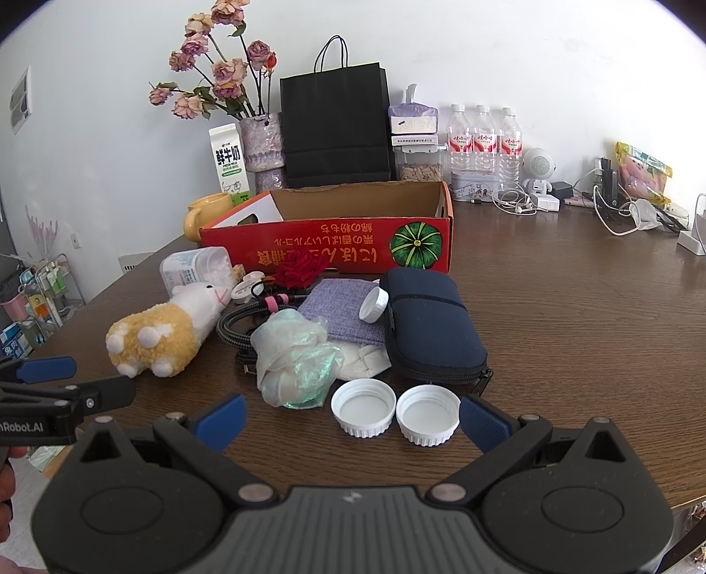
Operator: What's the actual width across the plastic bag @ (298,365), in centimetres?
Robot: ~5.8 cm
Operator: Figure out whether the red cardboard box @ (369,228) or the navy pouch @ (432,341) is nearer the camera.
Robot: the navy pouch
Operator: If I'm looking through this camera, how far away is the yellow plush toy @ (160,339), in centimetres?
Robot: ~23.4 cm
